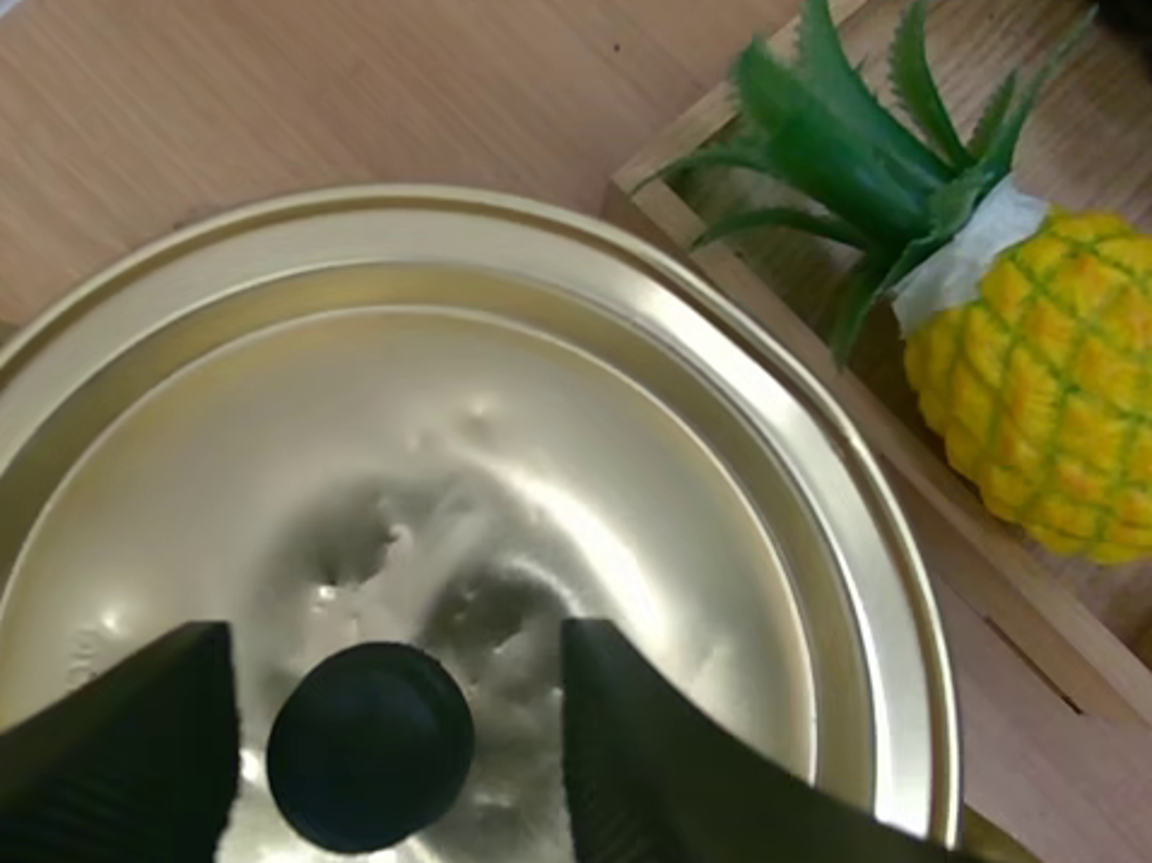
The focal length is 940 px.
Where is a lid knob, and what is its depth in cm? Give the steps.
Position in the image: (372, 746)
Opposite edges: (292, 828), (447, 672)
Size in the image = sqrt((447 - 292)**2 + (828 - 672)**2) = 220 px
Actual size ~ 2.7 cm
Distance = focal length * actual size / size in the image = 940 * 2.7 / 220 = 11.5 cm
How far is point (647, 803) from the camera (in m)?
0.073
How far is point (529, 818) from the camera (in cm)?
13.7
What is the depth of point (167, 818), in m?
0.099
